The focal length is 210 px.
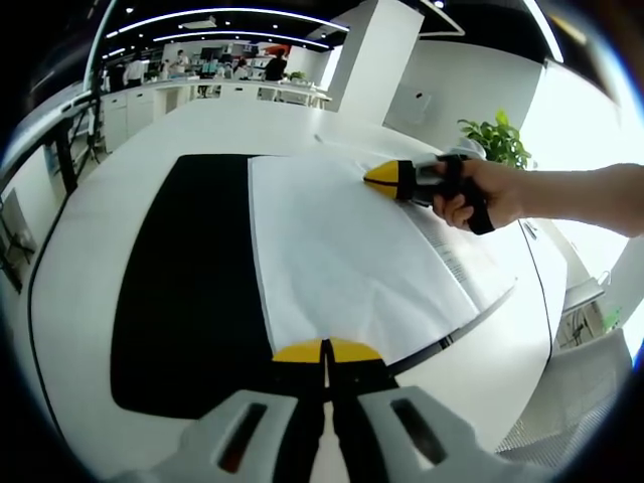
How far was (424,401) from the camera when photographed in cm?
4.9

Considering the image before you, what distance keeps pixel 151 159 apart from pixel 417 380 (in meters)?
0.416

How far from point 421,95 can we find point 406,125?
596mm

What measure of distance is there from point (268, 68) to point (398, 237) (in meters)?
4.702

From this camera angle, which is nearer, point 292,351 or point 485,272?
point 292,351

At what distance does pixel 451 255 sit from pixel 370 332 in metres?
0.158

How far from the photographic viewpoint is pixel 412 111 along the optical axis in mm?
2654

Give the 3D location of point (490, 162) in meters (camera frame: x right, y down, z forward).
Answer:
(0.207, -0.099, 0.191)

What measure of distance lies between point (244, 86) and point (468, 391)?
2.447 metres

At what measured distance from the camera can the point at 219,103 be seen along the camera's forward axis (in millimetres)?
606

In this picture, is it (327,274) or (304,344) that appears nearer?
(304,344)

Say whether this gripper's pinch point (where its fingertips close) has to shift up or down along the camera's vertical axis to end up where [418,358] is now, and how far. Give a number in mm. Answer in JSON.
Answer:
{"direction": "down", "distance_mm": 28}

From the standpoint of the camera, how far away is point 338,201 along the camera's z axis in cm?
24.3

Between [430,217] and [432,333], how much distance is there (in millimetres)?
186

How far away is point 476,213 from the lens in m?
0.209

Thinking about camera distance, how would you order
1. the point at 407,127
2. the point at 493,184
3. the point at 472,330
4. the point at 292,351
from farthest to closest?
the point at 407,127
the point at 493,184
the point at 472,330
the point at 292,351

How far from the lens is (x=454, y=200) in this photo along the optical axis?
0.226m

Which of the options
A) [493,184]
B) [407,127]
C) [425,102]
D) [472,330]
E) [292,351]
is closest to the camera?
[292,351]

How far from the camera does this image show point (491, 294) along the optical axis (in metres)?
0.192

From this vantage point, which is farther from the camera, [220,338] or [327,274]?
[327,274]

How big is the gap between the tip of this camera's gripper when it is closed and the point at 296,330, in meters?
0.023

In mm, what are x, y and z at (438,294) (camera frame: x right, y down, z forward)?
(105, 49, 173)

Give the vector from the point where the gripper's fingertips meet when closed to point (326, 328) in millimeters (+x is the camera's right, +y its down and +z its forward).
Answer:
(-2, -2, 15)

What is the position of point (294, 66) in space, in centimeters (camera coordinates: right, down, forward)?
(-86.7, -500.7, 450.9)

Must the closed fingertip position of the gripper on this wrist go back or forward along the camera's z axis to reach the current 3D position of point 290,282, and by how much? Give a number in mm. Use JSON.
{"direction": "forward", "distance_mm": 34}

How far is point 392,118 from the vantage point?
3.050 m

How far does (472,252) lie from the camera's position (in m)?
0.247
